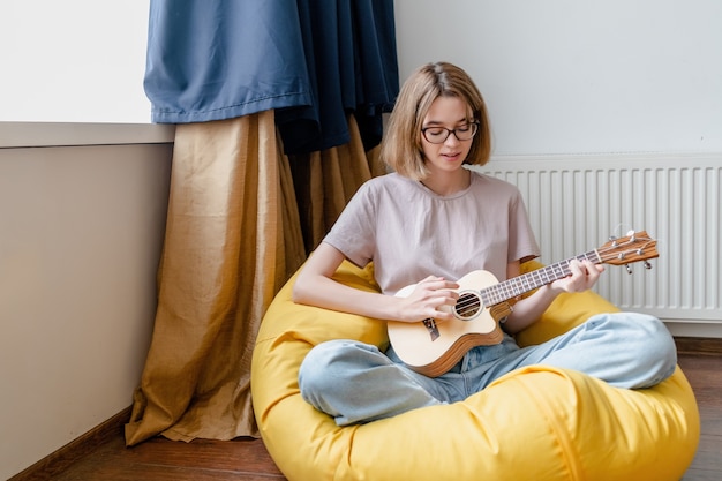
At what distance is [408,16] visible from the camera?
2.28m

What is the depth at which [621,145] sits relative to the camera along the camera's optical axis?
214 centimetres

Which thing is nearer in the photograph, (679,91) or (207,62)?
(207,62)

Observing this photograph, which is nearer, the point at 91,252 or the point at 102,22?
the point at 91,252

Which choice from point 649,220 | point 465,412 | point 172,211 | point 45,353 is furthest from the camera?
point 649,220

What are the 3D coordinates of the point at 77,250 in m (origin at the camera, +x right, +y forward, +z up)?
(-0.64, 1.54, -0.02)

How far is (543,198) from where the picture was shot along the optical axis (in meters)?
2.13

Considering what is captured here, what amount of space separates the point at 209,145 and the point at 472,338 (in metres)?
0.81

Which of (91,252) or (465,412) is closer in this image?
(465,412)

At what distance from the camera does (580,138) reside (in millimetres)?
2168

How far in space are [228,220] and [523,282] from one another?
0.73 metres

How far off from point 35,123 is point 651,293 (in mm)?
1756

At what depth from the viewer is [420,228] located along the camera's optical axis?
1594mm

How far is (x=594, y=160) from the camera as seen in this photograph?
2.07m

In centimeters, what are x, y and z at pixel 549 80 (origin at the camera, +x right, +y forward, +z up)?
(60, 217, 51)

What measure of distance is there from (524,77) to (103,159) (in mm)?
1311

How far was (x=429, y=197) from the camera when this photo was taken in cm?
163

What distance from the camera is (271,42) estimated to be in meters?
1.62

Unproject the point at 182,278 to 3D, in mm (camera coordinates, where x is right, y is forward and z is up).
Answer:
(-455, 1746, -97)

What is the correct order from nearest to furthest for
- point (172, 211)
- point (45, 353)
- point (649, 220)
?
point (45, 353) → point (172, 211) → point (649, 220)

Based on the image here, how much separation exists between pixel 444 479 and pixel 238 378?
0.82 meters

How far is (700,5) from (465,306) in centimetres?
130

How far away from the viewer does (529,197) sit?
2.14 m
